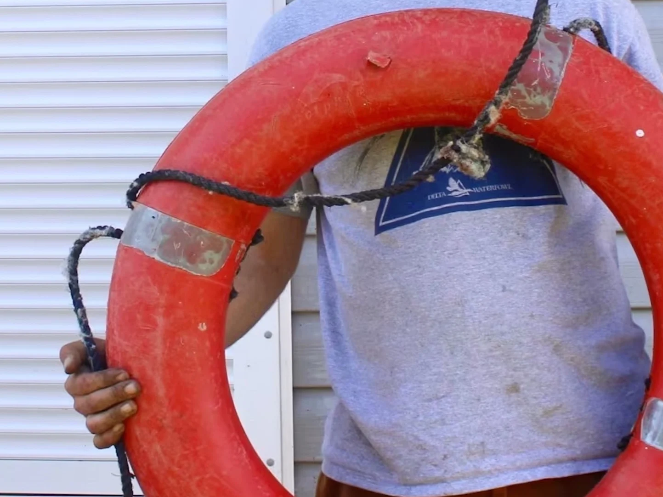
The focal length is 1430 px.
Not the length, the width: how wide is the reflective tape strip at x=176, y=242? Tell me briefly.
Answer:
My estimate is 5 centimeters.
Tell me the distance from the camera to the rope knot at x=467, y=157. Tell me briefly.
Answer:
The camera is 152 centimeters from the rope knot at x=467, y=157.
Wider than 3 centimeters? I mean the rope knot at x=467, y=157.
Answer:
Yes.
